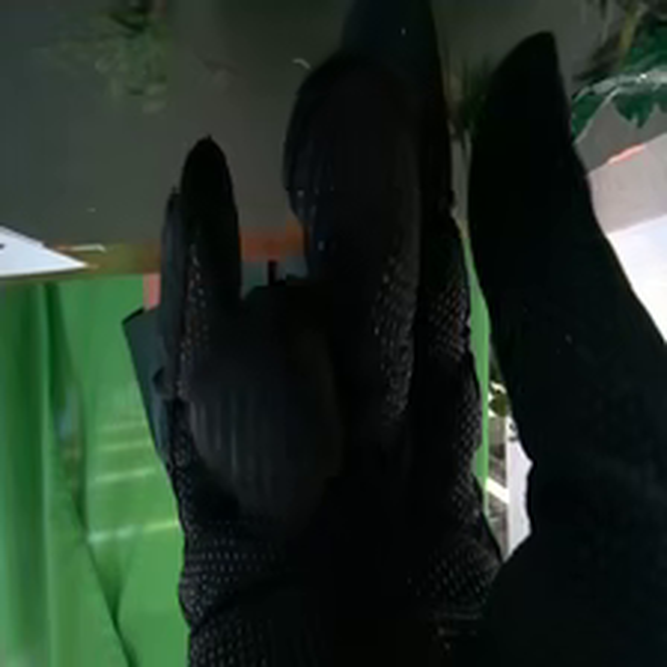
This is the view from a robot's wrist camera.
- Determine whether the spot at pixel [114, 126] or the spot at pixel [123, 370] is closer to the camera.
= spot at pixel [114, 126]
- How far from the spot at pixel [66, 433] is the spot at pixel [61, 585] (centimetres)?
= 30.0
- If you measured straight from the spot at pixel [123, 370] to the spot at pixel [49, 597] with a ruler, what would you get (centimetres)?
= 49.6
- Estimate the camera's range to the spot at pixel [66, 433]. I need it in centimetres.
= 116.9
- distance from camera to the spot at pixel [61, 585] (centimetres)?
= 116.9
